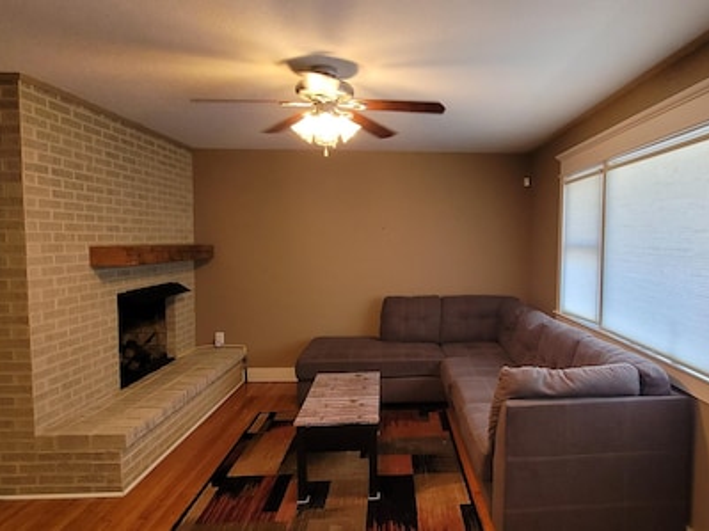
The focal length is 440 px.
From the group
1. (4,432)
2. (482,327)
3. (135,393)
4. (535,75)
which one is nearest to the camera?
(535,75)

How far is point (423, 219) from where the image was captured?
15.1ft

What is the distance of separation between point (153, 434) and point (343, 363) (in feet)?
4.77

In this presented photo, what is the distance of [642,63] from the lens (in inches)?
81.1

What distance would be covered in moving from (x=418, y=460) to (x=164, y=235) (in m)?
2.97

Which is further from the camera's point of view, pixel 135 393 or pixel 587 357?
pixel 135 393

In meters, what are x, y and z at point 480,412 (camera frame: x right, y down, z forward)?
(0.78, 0.90, 2.58)

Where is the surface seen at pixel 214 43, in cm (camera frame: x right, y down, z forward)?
(-63, -103, 218)

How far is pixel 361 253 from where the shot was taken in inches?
185

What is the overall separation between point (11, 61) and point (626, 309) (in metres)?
3.79

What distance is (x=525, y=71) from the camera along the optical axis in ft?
7.44

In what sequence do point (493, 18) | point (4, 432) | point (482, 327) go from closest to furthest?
point (493, 18) < point (4, 432) < point (482, 327)

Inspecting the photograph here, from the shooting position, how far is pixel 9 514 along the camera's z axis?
2.76 m

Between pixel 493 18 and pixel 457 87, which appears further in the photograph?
pixel 457 87

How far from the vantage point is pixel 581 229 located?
333cm

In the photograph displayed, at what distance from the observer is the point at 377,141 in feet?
13.6

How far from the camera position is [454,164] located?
4.54m

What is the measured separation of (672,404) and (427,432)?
6.00 feet

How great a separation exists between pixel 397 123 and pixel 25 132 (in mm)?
2303

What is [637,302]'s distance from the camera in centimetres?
253

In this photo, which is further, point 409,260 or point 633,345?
point 409,260

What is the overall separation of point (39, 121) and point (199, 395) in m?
2.19

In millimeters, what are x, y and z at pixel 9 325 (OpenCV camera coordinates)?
(-1931, 347, 2883)
